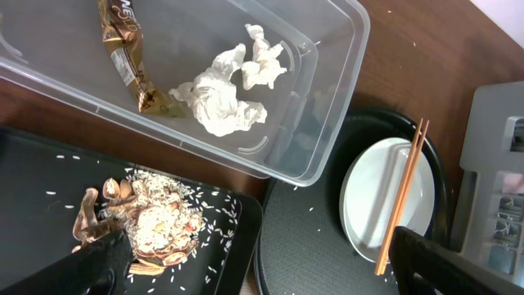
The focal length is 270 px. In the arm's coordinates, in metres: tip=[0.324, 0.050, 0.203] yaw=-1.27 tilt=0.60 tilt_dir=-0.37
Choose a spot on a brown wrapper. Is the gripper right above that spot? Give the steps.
Brown wrapper: at (123, 38)
Spot straight below the gripper: (185, 179)
Gap right in the image: about -0.060 m
Gap up in the image: about 0.131 m
Image right, in the arm's axes = (cos(yaw), sin(yaw)) = (cos(-1.27), sin(-1.27)) = (0.296, -0.955)
Image up, in the arm's axes = (-sin(yaw), cos(yaw)) = (0.955, 0.296)
Move = gap right * image right + gap up * image up = -0.060 * (0.296, -0.955) + 0.131 * (0.955, 0.296) = (0.107, 0.096) m
Goal = tip + move = (0.324, 0.050) + (0.107, 0.096) = (0.431, 0.146) m
Length of the move = sqrt(0.107^2 + 0.096^2) = 0.144 m
Lined up (within 0.02 m)? 0.144 >= 0.02, so no
